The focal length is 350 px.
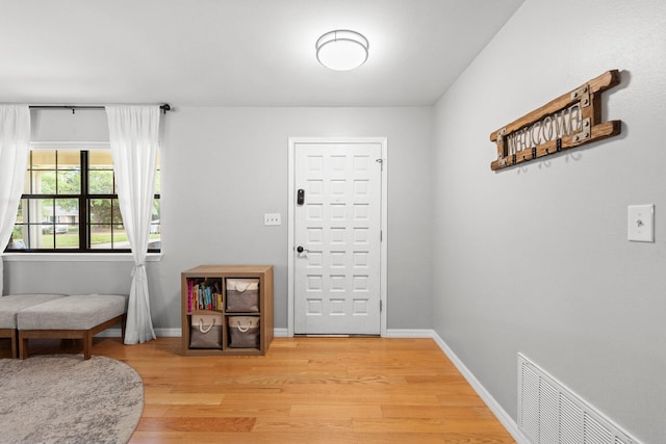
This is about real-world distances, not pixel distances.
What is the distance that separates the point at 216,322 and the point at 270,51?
2.41 metres

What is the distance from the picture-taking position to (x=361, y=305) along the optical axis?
382 cm

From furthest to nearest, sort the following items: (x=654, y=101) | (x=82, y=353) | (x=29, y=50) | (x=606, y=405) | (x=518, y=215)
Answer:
(x=82, y=353), (x=29, y=50), (x=518, y=215), (x=606, y=405), (x=654, y=101)

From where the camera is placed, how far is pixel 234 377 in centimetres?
282

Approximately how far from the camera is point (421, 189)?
3.80 meters

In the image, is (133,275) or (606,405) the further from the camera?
(133,275)

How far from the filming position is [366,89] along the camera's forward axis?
3279 millimetres

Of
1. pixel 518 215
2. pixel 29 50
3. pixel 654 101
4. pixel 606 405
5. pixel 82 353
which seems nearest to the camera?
pixel 654 101

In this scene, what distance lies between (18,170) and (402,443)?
14.5ft

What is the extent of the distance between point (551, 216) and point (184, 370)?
293 cm

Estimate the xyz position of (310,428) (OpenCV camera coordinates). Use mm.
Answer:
(-136, 1263, 2139)

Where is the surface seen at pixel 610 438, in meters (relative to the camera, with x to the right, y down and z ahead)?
(1.05, 0.82, 1.32)

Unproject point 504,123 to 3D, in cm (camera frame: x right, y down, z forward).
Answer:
(107, -62, 219)

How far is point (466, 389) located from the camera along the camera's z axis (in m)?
2.62

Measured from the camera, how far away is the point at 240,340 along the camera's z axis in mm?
3330

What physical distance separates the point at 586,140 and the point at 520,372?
1.29 m

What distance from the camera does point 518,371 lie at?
199 centimetres

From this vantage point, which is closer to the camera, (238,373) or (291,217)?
(238,373)

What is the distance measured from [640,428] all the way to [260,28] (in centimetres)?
267

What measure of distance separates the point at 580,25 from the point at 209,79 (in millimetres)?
2666

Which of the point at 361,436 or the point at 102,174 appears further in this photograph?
the point at 102,174

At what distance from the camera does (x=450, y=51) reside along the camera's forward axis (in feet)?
8.35

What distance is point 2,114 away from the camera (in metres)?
3.64
